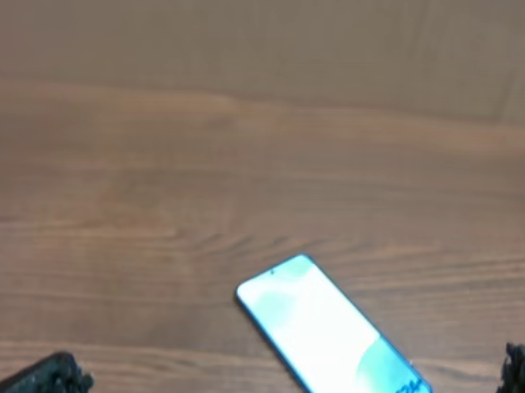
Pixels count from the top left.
the phone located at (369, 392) distance from viewpoint (mm): 309
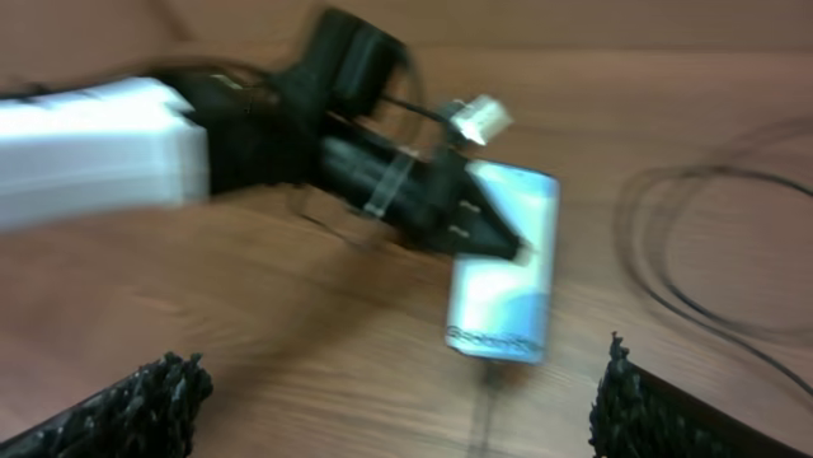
the phone distance from viewpoint (mm): 330
